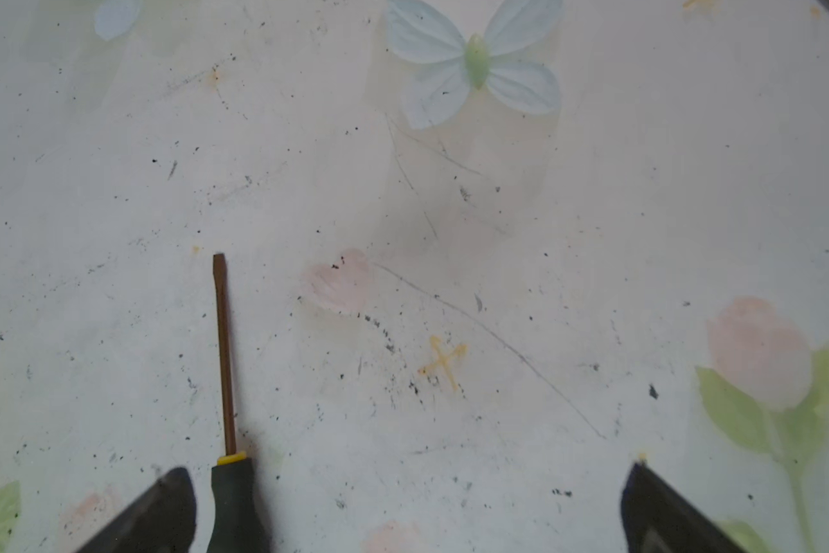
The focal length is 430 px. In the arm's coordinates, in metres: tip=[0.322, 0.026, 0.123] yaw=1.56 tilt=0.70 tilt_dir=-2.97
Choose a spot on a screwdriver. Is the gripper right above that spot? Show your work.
Screwdriver: pixel (229, 530)
Spot straight below the gripper: (447, 407)
Offset right in the image ≈ -0.094 m
Offset up in the image ≈ -0.047 m
Image right, in the arm's axes = (cos(yaw), sin(yaw)) = (cos(1.56), sin(1.56)) = (0.011, 1.000)
Image up, in the arm's axes = (-sin(yaw), cos(yaw)) = (-1.000, 0.011)
Move = offset right * image right + offset up * image up = -0.094 * (0.011, 1.000) + (-0.047) * (-1.000, 0.011) = (0.046, -0.095) m
New position = tip + move = (0.322, 0.026) + (0.046, -0.095) = (0.368, -0.069) m
Length of the move = sqrt(0.046^2 + (-0.095)^2) = 0.106 m
Lined up (within 0.02 m)? 0.106 >= 0.02, so no
